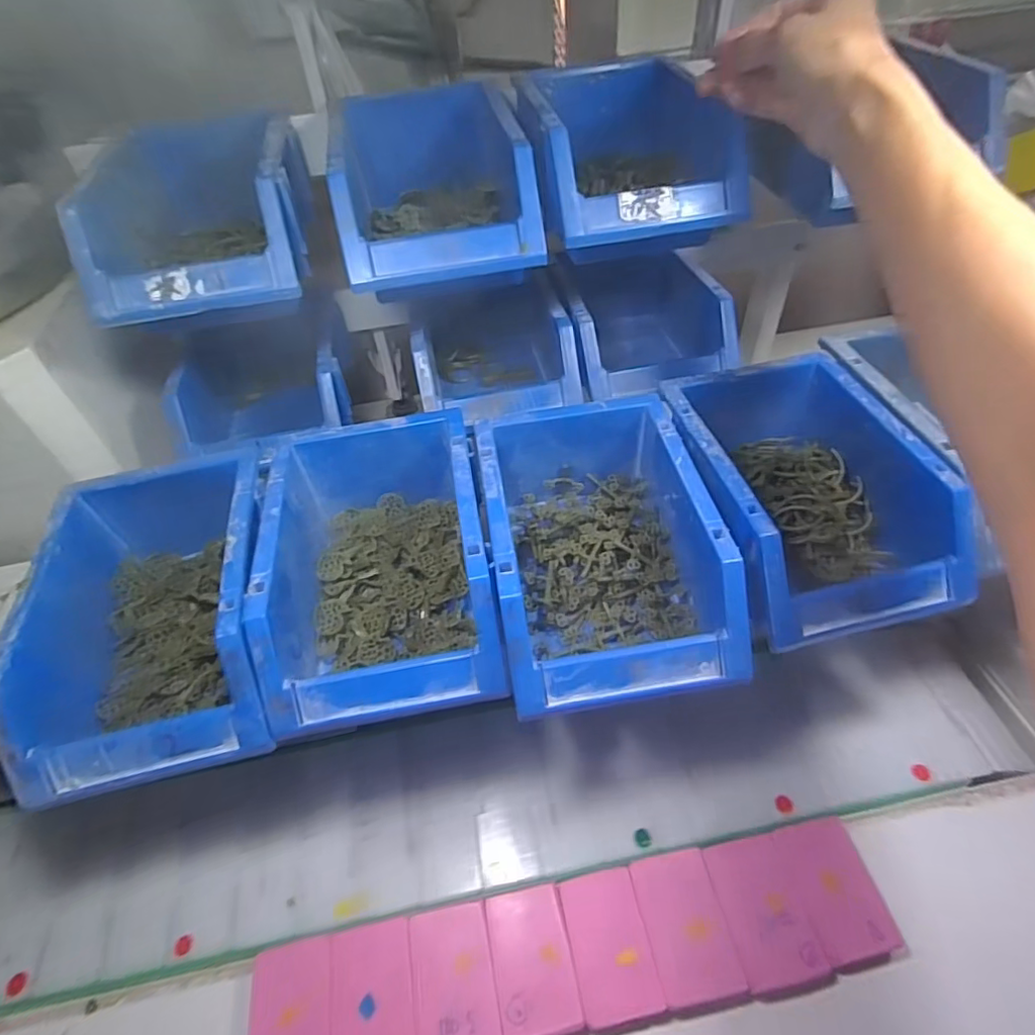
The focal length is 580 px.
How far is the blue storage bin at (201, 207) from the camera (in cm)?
38.2
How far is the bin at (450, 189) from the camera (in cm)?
39.4
